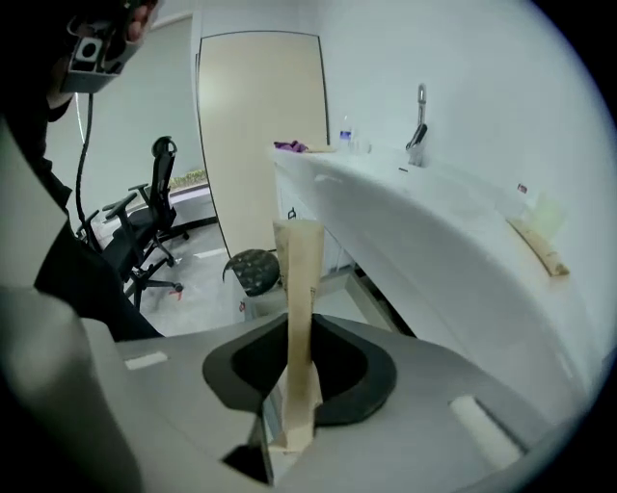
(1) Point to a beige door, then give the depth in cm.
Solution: (261, 126), 80.1 centimeters
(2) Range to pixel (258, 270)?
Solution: 80.4 centimeters
